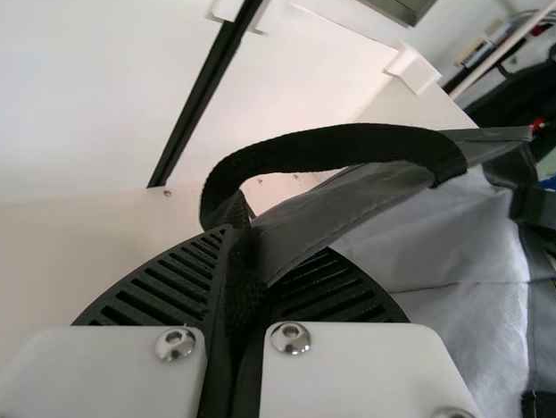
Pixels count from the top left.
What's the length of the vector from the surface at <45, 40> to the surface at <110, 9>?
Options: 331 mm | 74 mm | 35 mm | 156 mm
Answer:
74 mm
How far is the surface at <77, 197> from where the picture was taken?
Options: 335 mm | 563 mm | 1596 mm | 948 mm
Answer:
563 mm
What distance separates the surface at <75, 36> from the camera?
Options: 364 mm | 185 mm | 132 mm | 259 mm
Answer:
364 mm
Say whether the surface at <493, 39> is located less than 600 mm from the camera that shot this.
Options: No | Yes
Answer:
No
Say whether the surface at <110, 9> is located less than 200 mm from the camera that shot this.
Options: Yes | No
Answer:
No
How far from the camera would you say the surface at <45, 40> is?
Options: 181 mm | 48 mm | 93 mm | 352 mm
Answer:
352 mm
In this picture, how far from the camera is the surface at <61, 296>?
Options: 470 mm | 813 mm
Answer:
470 mm
